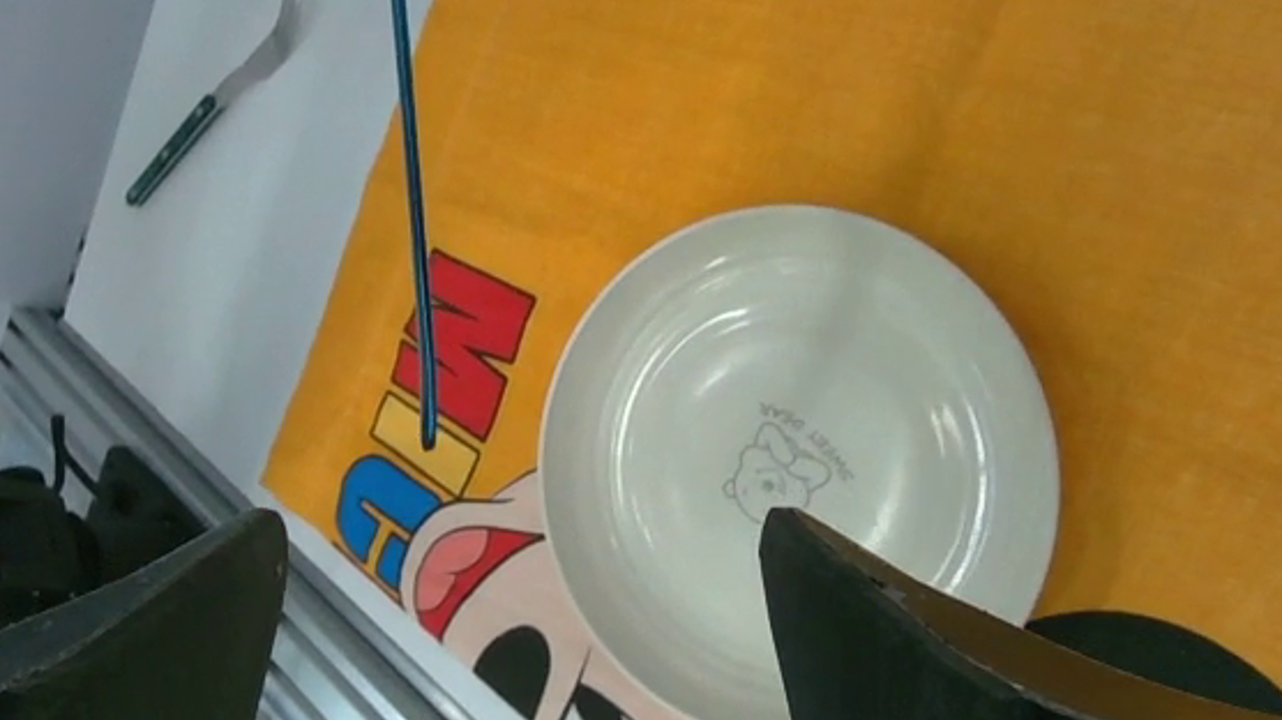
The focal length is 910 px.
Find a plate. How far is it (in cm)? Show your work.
Position in the image: (798, 356)
Opposite edges: (564, 576), (1018, 340)
Size in pixels = sqrt((1018 - 564)**2 + (576 - 340)**2) = 512 px
Physical size ~ 19.7 cm
Distance from the camera = focal length * physical size / size in pixels = 910 * 19.7 / 512 = 35.0 cm
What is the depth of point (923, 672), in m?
0.091
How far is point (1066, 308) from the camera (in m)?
0.295
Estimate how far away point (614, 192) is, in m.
0.401
